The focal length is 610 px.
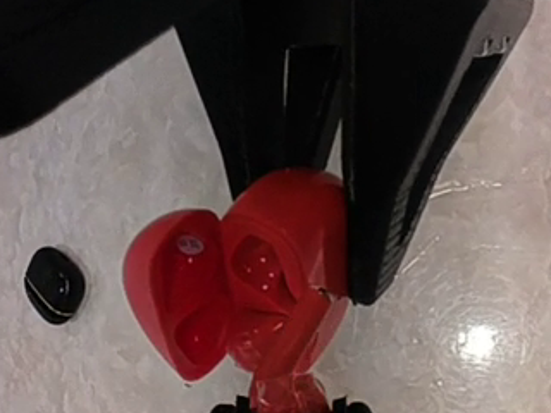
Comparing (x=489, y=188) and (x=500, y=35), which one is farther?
(x=489, y=188)

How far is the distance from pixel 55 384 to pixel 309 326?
384 mm

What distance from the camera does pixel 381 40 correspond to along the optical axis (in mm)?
93

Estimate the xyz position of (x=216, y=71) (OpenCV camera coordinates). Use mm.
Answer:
(-12, -26, 117)

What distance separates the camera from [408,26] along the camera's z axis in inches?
3.54

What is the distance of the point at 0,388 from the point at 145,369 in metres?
0.18

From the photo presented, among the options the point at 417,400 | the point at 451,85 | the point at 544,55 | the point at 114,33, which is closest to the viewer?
the point at 114,33

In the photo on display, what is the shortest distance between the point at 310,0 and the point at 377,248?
0.05 metres

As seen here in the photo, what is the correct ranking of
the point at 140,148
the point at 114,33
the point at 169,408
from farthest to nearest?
the point at 140,148
the point at 169,408
the point at 114,33

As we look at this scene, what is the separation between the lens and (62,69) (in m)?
0.04

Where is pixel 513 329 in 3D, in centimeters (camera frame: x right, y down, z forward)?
(10.9, 5.9, 26.4)

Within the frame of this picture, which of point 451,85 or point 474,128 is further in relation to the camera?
point 474,128

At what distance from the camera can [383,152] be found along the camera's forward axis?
10.5 centimetres

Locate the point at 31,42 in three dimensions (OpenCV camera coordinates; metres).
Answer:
(-0.016, -0.011, 0.037)

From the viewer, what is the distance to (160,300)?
0.12 metres

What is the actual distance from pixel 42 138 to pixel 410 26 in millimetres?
426

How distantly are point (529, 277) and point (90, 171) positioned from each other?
0.30 metres

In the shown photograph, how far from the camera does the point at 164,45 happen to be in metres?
0.39

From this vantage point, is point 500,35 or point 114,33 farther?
point 500,35

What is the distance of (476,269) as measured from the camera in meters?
0.28

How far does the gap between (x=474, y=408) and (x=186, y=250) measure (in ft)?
0.69

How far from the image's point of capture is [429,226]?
11.41 inches

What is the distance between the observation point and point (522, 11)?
0.12 m
